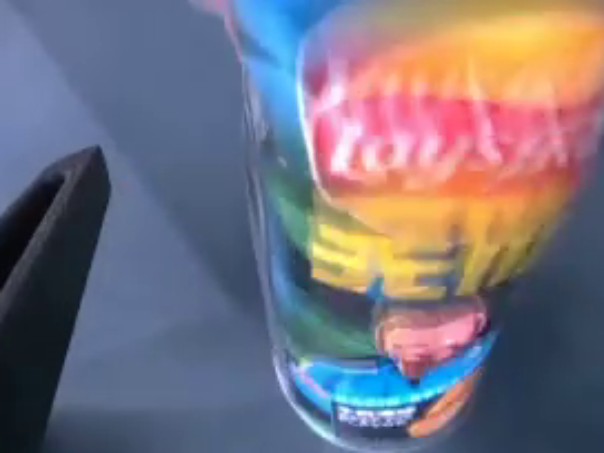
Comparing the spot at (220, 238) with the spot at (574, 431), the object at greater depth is the spot at (220, 238).
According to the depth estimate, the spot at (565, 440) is 22.1 centimetres from the camera.
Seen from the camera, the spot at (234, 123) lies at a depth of 28.8 centimetres.
